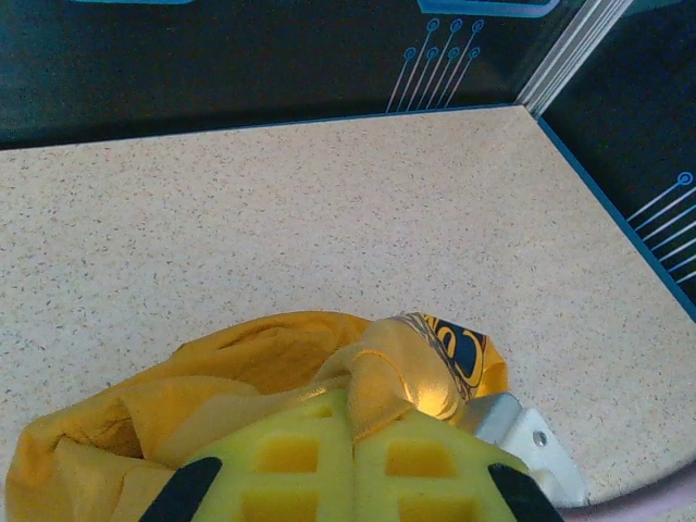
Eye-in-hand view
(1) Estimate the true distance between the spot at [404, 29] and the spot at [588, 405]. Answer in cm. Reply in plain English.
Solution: About 47.7 cm apart.
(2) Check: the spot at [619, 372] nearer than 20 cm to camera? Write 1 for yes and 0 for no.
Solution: 0
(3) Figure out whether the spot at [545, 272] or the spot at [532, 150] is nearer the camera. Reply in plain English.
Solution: Looks like the spot at [545, 272].
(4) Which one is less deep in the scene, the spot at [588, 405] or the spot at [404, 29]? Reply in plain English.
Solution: The spot at [588, 405] is in front.
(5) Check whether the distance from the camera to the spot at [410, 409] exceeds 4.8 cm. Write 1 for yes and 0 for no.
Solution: 1
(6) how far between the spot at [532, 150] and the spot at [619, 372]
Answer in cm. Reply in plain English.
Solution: 34.7 cm or so.
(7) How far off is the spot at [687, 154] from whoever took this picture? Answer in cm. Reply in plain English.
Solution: 55.2 cm.
